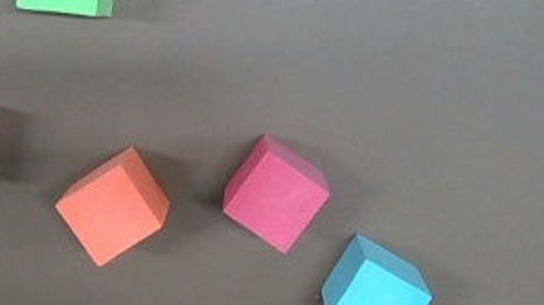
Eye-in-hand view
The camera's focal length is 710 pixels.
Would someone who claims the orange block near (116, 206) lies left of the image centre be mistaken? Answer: No.
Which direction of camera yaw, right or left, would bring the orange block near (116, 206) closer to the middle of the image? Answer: Left.
